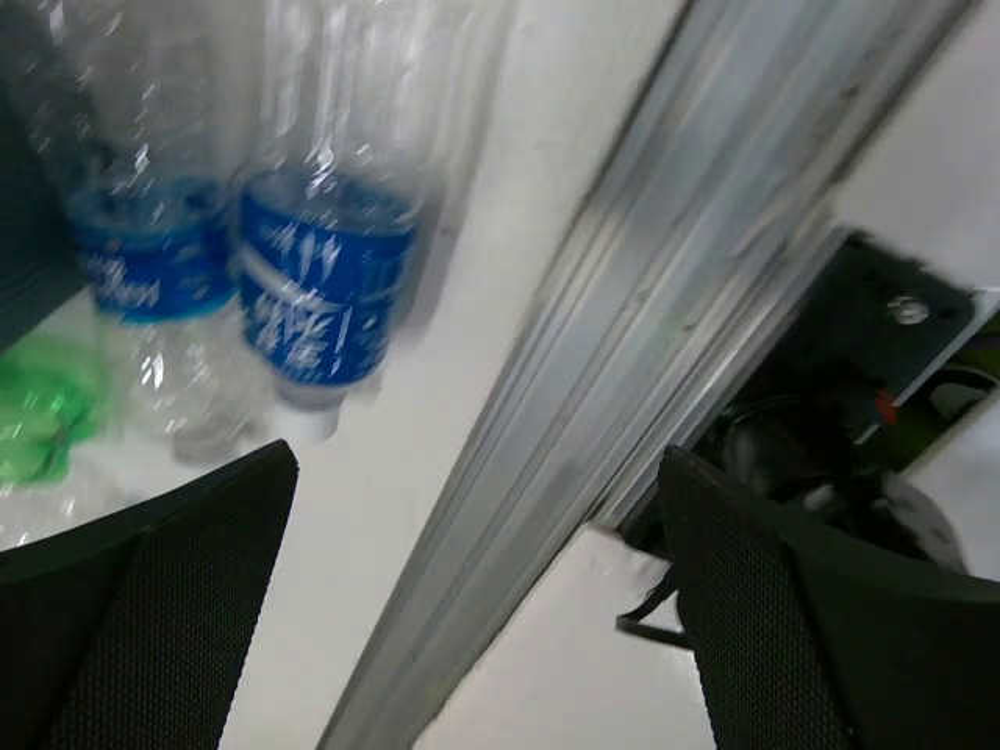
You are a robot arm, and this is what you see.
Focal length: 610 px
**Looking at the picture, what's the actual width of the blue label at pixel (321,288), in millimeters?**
about 56 millimeters

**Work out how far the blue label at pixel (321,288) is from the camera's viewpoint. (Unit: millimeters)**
about 219 millimeters

